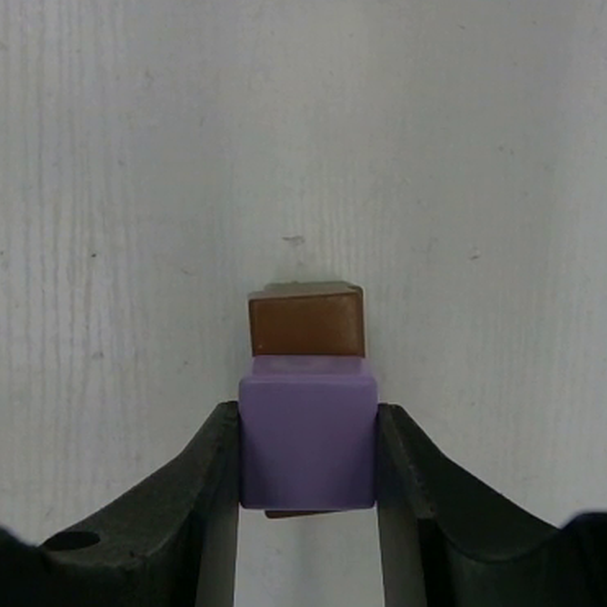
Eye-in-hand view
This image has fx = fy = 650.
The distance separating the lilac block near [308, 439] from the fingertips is 0.014 metres.
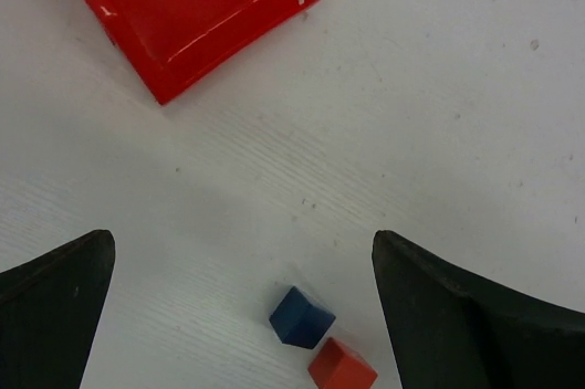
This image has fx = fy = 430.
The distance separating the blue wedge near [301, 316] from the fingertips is 0.129 metres.
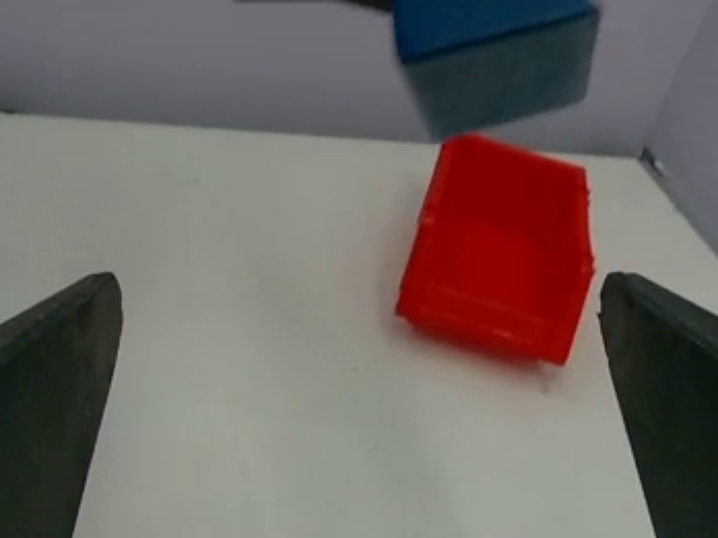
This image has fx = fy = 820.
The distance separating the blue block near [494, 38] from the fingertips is 0.050 metres.
